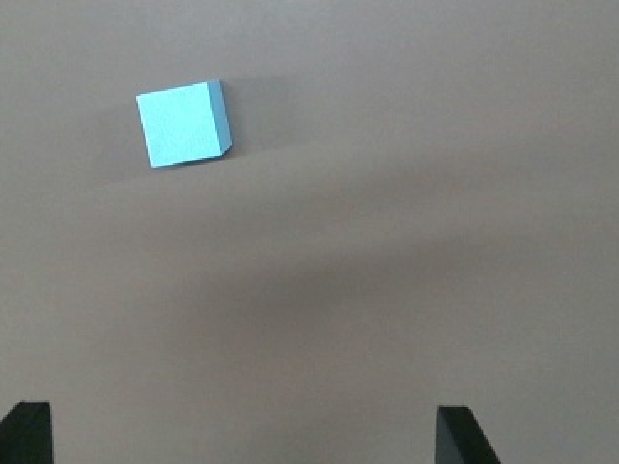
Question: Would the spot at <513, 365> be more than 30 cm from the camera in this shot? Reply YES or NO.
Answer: YES

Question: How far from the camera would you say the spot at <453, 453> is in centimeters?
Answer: approx. 13.7 cm

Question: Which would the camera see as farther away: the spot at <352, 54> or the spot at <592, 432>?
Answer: the spot at <592, 432>

